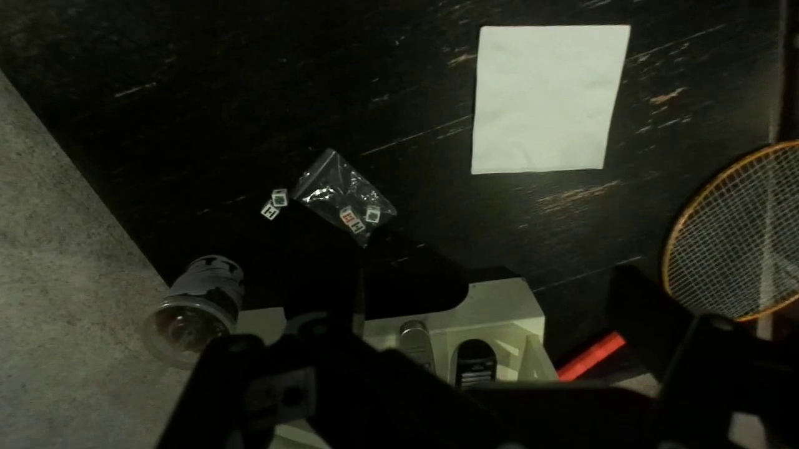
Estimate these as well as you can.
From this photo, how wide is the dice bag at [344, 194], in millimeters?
74 mm
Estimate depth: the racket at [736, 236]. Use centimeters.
61.5 cm
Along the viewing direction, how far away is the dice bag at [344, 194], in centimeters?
56.1 cm
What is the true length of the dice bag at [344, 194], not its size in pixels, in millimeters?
112 mm
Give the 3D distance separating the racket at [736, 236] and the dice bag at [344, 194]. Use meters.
0.525 m
